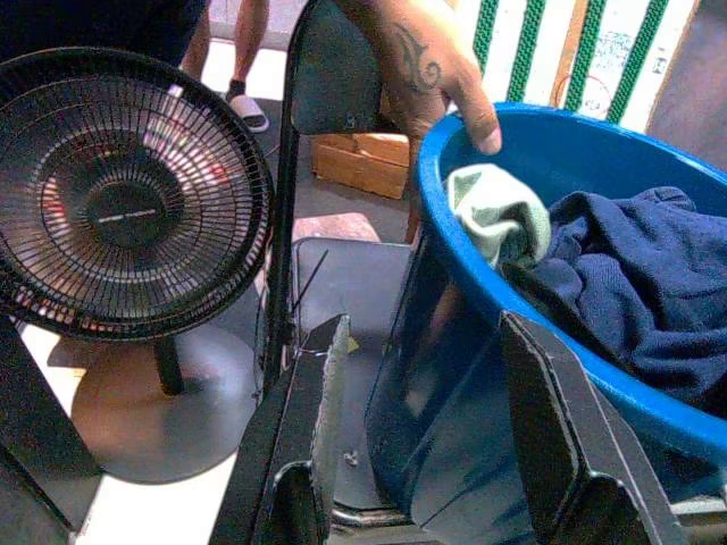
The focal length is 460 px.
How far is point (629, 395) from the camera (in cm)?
16.0
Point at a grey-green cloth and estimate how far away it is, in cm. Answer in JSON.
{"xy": [501, 212], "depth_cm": 28.2}
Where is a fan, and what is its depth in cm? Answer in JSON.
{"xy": [138, 187], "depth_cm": 52.8}
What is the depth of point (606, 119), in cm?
44.3
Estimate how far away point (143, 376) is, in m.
0.86
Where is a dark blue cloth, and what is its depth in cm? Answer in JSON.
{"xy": [637, 263], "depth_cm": 29.5}
